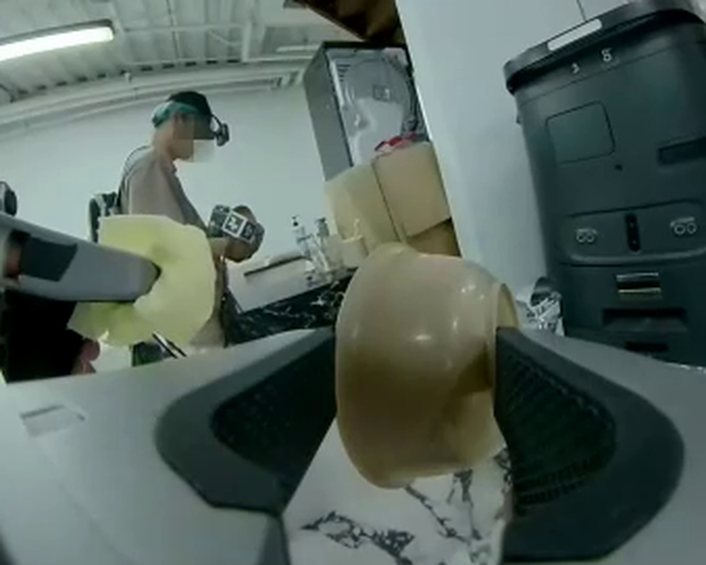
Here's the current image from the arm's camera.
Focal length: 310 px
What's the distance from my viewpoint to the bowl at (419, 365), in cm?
10.2
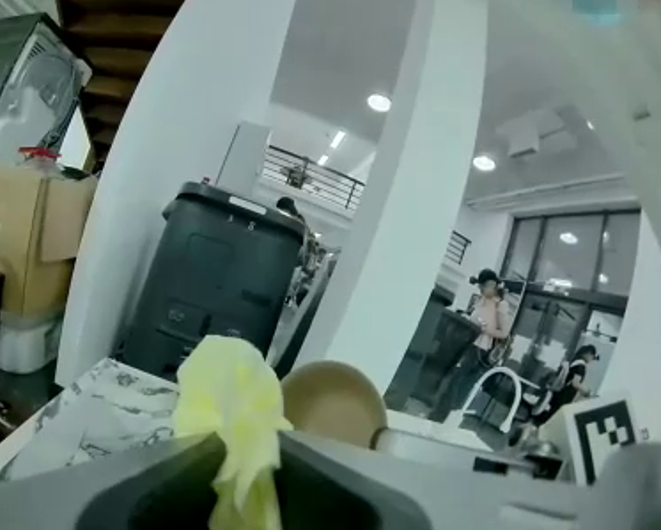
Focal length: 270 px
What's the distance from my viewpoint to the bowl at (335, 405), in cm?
21.7
